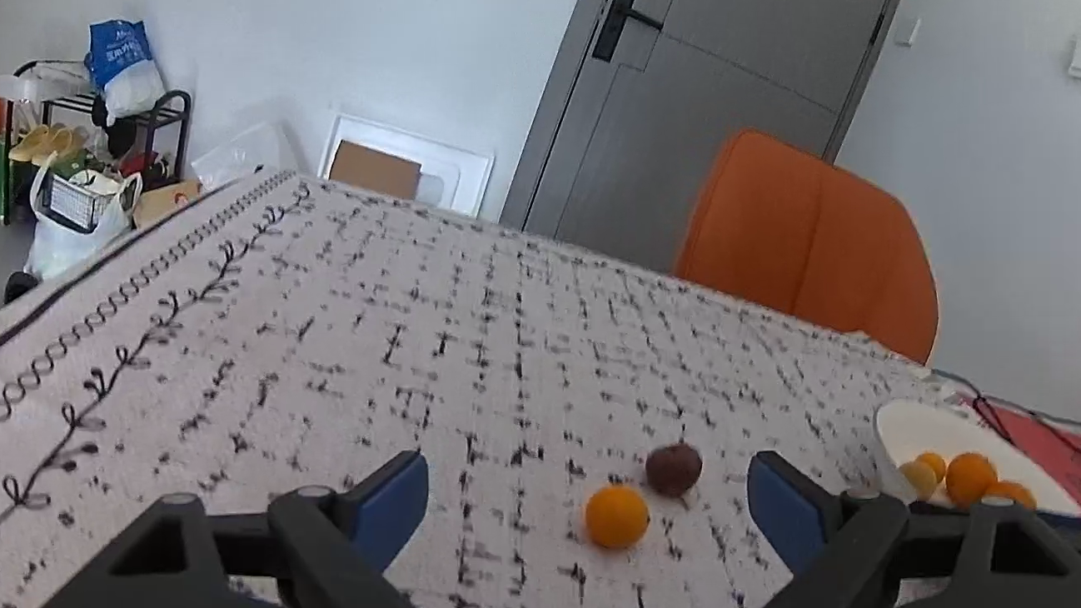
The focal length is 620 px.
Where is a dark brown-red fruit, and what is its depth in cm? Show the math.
Pixel: (674, 468)
Endpoints: (654, 450), (692, 488)
Size in the image = sqrt((692 - 654)**2 + (488 - 450)**2) = 54 px
Actual size ~ 2.4 cm
Distance from the camera = focal length * actual size / size in the image = 620 * 2.4 / 54 = 27.6 cm
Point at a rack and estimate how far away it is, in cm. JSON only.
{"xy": [185, 101], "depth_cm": 142.4}
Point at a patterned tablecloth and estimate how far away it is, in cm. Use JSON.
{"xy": [397, 356], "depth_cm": 28.6}
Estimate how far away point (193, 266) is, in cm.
28.7
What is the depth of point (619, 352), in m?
0.38
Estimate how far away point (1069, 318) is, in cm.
86.8
